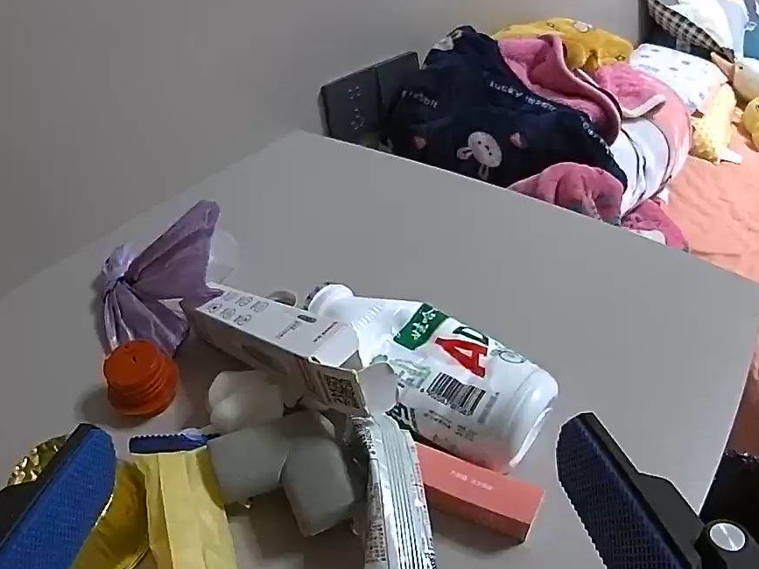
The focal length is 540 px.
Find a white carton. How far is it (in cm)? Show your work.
Location: (258, 331)
Opposite edges: (281, 375), (313, 314)
Size in the image = sqrt((313 - 281)^2 + (375 - 314)^2) = 69 px
Physical size: about 3.2 cm
Depth = focal length * physical size / size in the image = 540 * 3.2 / 69 = 25.0 cm
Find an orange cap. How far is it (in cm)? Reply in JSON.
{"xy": [142, 378], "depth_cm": 27.3}
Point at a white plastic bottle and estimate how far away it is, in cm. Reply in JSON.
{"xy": [473, 397], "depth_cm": 22.9}
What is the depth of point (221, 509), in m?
0.22
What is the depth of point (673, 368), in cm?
26.0
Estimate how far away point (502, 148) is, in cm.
55.7
